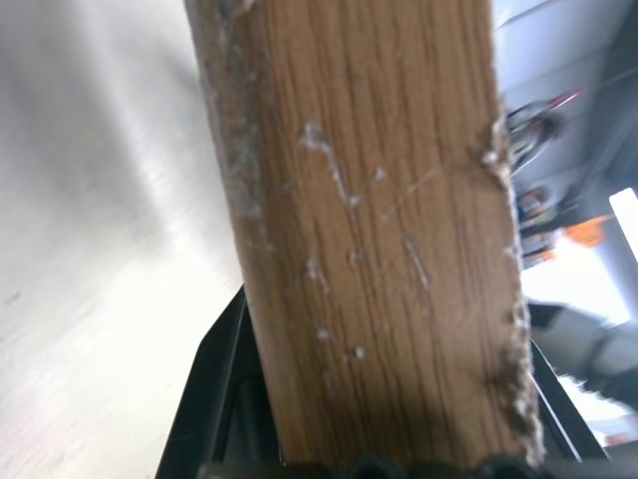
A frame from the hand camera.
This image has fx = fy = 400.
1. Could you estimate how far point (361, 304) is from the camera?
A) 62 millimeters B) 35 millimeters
A) 62 millimeters
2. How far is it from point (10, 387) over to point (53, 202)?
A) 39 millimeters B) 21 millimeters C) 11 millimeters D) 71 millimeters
D) 71 millimeters
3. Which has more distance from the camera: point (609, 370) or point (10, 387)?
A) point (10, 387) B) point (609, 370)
B) point (609, 370)
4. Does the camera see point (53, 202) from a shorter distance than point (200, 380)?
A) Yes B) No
B) No
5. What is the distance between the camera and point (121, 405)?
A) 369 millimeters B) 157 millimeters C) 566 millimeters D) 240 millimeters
B) 157 millimeters
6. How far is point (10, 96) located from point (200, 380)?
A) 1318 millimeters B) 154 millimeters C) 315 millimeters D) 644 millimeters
B) 154 millimeters
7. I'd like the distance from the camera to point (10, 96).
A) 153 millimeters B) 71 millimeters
A) 153 millimeters
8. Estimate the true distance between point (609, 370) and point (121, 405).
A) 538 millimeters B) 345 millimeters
B) 345 millimeters
